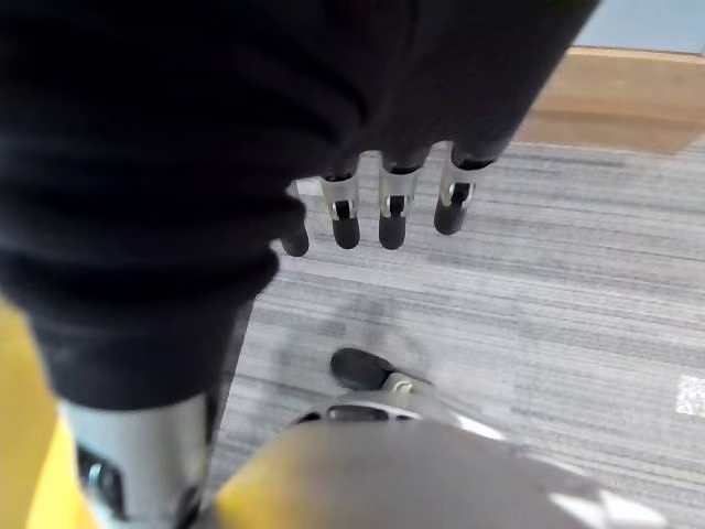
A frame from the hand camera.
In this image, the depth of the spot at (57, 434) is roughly 47.9 cm.
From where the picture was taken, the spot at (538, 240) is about 60.4 cm away.
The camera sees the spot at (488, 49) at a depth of 6.7 cm.
